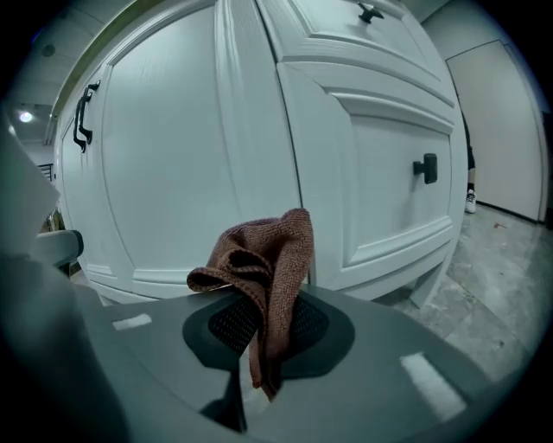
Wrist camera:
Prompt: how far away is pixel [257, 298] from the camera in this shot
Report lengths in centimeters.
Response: 7.9 cm

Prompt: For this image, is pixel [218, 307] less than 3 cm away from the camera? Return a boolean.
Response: false

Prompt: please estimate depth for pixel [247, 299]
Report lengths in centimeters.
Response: 7.9 cm

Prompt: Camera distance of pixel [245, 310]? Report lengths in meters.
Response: 0.079 m

